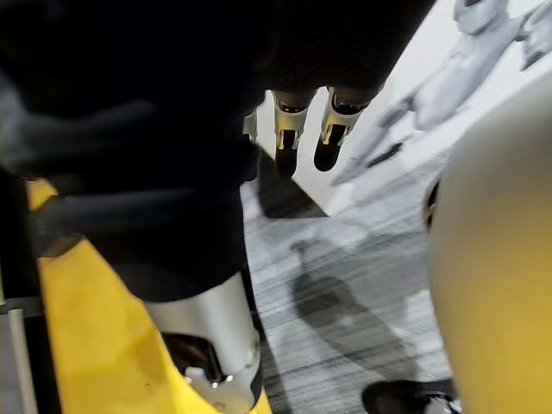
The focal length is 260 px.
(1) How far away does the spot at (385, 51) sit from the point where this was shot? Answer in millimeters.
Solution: Close to 63 millimeters.
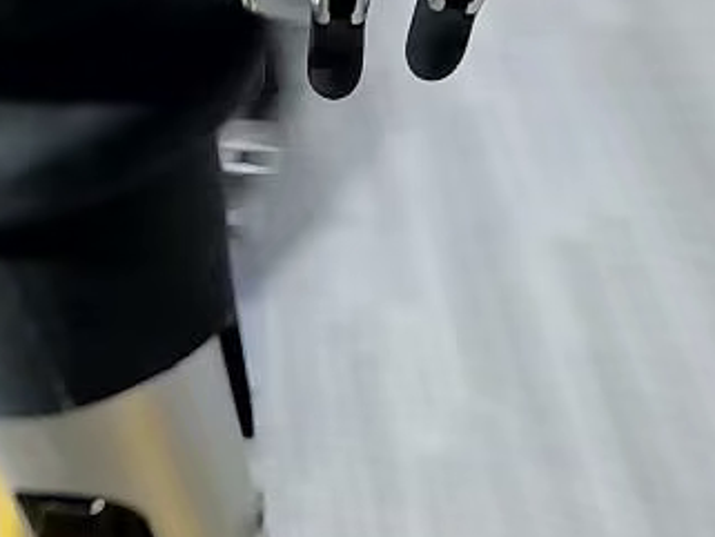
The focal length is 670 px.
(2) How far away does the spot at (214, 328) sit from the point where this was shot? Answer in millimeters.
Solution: Close to 73 millimeters.
